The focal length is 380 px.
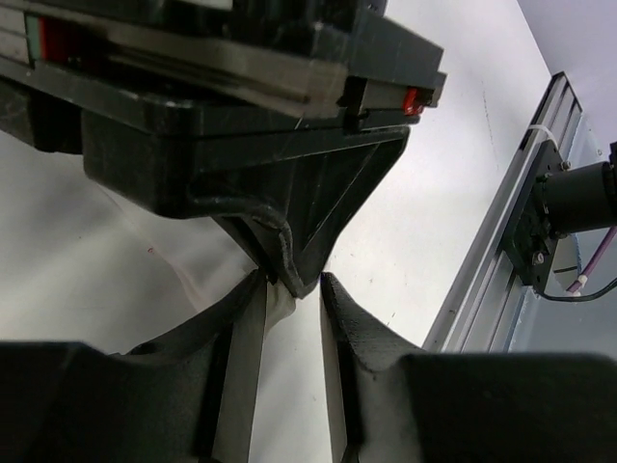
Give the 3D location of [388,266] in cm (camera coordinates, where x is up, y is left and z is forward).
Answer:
(-2.1, -5.2, 24.1)

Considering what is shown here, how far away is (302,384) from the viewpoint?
186 mm

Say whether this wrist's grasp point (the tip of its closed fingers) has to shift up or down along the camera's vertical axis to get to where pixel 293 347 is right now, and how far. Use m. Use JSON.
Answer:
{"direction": "down", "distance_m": 0.039}

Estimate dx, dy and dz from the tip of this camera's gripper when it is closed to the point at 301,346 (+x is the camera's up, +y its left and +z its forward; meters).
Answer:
(-0.039, -0.003, 0.041)

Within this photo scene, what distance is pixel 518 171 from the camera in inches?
15.57

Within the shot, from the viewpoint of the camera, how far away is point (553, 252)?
1.254 feet

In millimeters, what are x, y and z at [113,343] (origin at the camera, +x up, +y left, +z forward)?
(-41, 72, 140)

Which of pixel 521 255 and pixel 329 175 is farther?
pixel 521 255

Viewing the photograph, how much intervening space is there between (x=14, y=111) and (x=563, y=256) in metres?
0.485

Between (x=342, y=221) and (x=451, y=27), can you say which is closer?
(x=342, y=221)

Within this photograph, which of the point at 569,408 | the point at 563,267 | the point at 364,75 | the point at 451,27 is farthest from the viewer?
the point at 563,267

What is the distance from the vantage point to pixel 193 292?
6.29 inches

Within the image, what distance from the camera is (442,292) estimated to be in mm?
272

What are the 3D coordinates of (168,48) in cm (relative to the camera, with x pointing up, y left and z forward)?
(2.5, 1.9, 5.0)

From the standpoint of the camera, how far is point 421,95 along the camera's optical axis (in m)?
0.105

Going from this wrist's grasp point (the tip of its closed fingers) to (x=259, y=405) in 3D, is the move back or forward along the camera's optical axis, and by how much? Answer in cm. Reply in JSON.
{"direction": "forward", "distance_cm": 2.1}

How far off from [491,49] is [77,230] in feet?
1.468

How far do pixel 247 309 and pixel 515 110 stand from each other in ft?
1.443

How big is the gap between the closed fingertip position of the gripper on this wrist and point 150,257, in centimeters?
5.9

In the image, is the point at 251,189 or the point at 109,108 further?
the point at 251,189

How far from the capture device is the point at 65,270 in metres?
0.135

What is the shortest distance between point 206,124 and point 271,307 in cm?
12.5

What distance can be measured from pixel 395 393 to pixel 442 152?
0.302 metres

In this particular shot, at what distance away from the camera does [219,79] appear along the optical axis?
4.8 cm

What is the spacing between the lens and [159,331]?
151mm

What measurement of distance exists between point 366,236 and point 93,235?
0.150m

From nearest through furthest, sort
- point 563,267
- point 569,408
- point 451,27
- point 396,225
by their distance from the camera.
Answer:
point 569,408, point 396,225, point 451,27, point 563,267
